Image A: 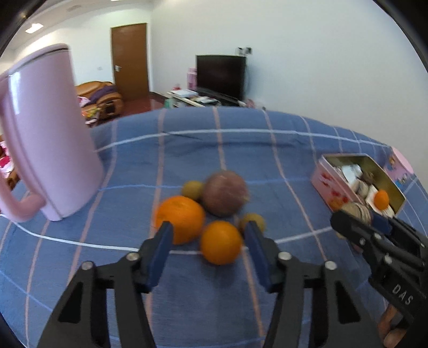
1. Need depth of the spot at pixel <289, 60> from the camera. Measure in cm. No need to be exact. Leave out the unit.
92
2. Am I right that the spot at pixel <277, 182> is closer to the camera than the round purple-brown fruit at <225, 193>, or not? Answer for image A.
no
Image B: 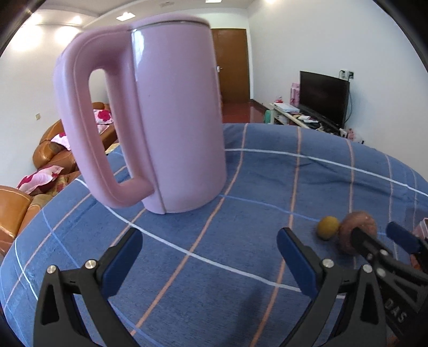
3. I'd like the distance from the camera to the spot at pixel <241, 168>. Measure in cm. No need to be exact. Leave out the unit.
25
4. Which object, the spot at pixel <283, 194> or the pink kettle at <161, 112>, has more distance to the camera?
spot at pixel <283, 194>
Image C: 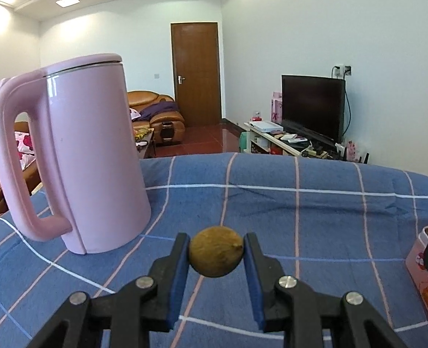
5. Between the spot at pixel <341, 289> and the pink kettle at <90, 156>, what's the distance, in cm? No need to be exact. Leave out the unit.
28
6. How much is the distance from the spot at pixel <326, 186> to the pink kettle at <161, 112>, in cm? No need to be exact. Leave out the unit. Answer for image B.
22
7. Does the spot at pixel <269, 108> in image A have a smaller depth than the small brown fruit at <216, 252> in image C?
no
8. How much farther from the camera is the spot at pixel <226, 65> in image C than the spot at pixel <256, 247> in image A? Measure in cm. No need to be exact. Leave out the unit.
376
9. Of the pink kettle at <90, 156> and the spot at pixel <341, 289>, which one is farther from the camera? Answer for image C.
pink kettle at <90, 156>
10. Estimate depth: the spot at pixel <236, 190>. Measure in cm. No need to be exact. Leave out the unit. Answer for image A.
16
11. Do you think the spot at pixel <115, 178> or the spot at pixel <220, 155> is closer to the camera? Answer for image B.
spot at pixel <220, 155>
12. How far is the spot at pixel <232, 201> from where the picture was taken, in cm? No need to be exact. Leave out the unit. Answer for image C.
28
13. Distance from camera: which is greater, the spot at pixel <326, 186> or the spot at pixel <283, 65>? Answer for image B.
spot at pixel <283, 65>
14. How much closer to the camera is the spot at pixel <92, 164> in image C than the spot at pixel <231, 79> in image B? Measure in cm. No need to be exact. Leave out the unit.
326
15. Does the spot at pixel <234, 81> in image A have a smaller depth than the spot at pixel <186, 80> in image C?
yes
